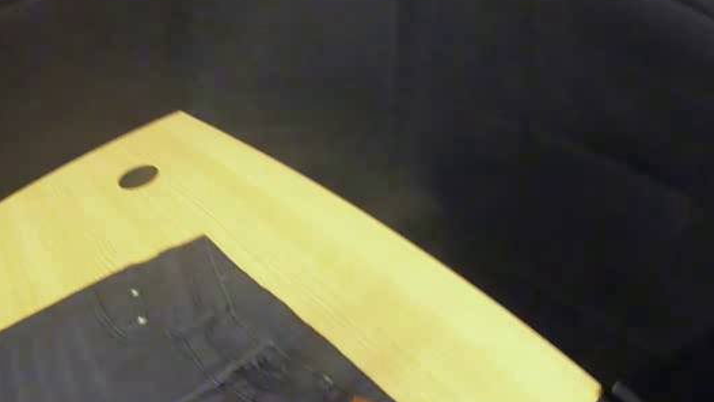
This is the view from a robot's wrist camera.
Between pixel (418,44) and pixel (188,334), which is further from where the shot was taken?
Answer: pixel (418,44)
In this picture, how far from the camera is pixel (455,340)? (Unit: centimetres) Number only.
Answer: 31.9
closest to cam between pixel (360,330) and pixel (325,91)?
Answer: pixel (360,330)
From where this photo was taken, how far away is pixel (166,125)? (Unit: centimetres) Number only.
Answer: 65.2
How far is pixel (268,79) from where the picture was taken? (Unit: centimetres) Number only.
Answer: 71.1
